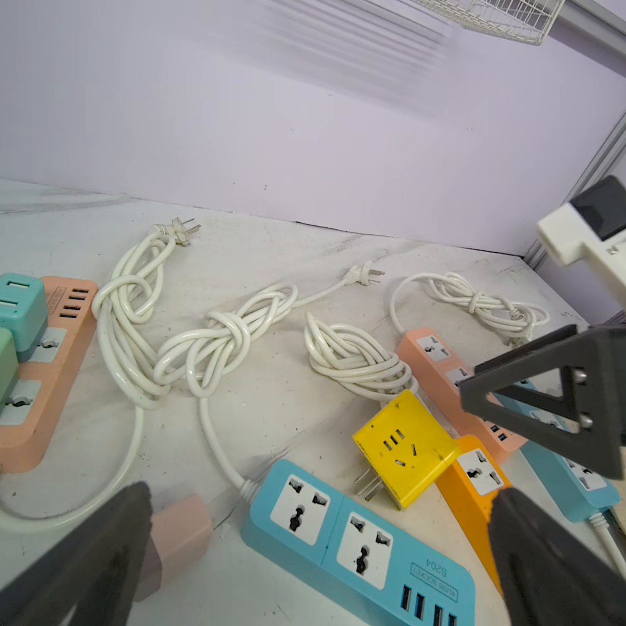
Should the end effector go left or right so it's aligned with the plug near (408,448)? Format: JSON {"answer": "right"}
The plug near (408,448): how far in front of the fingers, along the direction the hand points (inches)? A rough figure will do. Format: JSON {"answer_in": 5}
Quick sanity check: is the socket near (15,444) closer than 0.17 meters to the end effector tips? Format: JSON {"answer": false}
